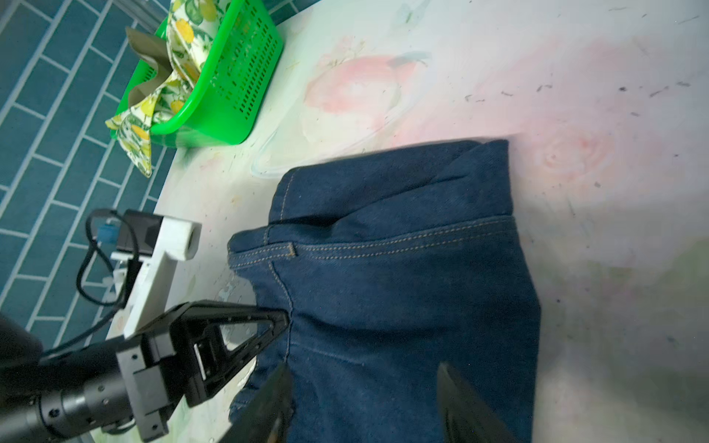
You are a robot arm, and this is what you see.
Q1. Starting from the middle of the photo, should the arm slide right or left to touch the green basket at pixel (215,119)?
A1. left

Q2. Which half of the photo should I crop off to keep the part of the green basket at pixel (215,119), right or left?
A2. right

